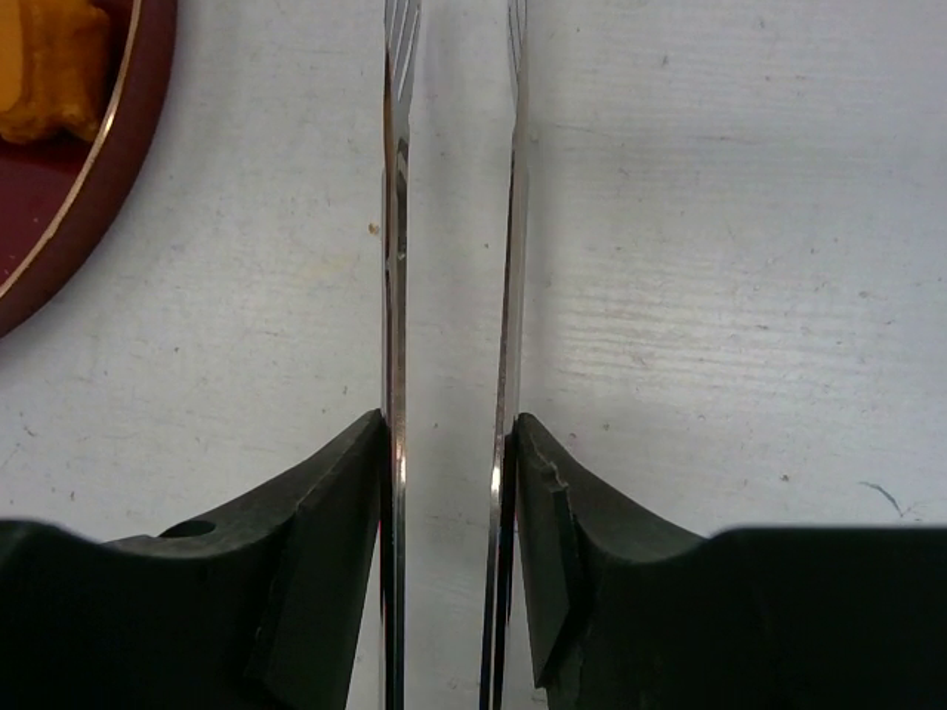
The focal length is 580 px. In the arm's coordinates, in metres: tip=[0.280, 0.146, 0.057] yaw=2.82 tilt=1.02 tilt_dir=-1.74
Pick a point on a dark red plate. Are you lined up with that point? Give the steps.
Dark red plate: pixel (54, 230)
Going straight down, the gripper lands at: (484, 428)
Gap right in the image ≈ -0.145 m
Gap up in the image ≈ 0.065 m
Image right, in the arm's axes = (cos(yaw), sin(yaw)) = (cos(2.82), sin(2.82)) = (-0.949, 0.316)
Image up, in the arm's axes = (-sin(yaw), cos(yaw)) = (-0.316, -0.949)
Move = gap right · image right + gap up · image up = -0.145 · (-0.949, 0.316) + 0.065 · (-0.316, -0.949) = (0.117, -0.108) m
Target = tip + move = (0.280, 0.146) + (0.117, -0.108) = (0.397, 0.038) m
Length of the move = √(0.117² + (-0.108)²) = 0.159 m
Lined up (within 0.02 m)? 0.159 ≥ 0.02, so no
